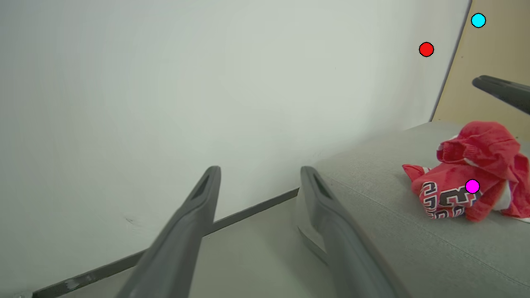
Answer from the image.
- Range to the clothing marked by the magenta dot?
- 36.2 cm
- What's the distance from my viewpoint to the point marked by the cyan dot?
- 127.7 cm
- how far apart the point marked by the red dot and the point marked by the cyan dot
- 46.5 cm
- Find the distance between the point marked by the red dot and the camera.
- 130.3 cm
